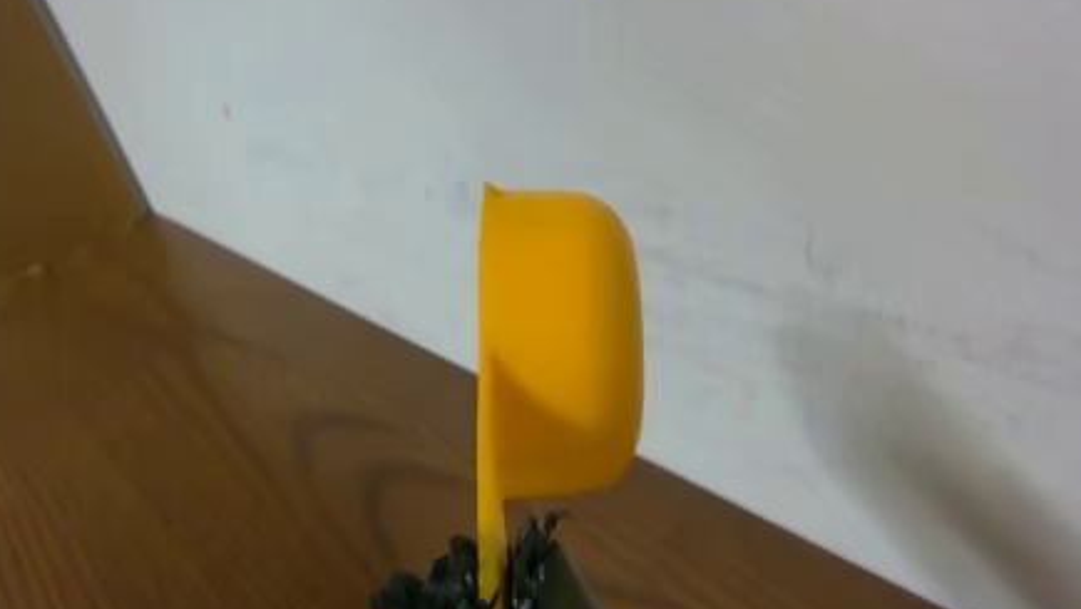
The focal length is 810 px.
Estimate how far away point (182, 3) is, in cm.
58.1
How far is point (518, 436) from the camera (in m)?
0.099
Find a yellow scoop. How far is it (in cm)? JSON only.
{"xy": [587, 346], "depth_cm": 10.0}
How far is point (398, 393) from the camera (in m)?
0.558
